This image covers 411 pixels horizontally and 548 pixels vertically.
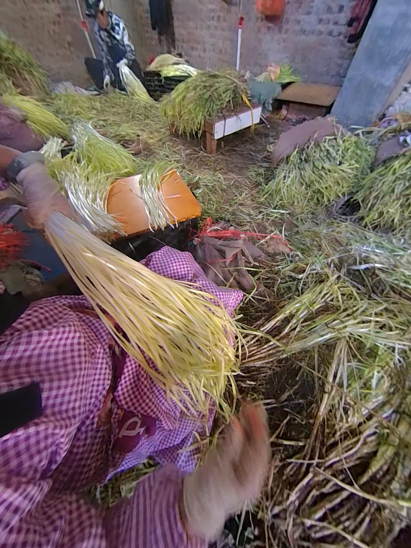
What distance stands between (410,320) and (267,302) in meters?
0.474

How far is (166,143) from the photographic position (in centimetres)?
171.1

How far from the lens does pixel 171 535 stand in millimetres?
211

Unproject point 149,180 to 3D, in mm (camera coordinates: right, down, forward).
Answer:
(-255, -430, 836)

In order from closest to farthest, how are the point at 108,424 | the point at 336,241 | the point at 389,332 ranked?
1. the point at 108,424
2. the point at 389,332
3. the point at 336,241

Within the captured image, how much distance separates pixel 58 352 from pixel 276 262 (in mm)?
781

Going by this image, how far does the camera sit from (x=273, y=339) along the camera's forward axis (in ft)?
1.870

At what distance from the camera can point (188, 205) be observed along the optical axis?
765 mm

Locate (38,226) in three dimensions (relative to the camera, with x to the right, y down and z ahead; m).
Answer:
(-0.335, -0.095, 0.366)

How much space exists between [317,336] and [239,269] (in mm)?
351

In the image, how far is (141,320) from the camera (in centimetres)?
38.9

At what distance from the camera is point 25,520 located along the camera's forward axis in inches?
6.76

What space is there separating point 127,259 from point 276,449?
0.558 meters

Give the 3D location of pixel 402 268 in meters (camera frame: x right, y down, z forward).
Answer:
(0.908, -0.024, 0.840)

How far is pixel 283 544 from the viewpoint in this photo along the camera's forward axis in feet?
1.530

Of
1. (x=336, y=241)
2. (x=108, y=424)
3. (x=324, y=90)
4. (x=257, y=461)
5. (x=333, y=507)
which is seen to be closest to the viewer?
(x=257, y=461)

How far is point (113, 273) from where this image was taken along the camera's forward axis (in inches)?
14.69

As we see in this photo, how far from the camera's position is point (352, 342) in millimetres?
561

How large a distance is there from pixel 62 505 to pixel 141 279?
314mm

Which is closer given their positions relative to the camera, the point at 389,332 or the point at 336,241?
the point at 389,332

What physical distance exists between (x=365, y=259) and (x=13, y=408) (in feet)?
3.724

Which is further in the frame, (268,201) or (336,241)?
(268,201)

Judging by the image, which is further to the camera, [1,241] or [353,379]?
[1,241]
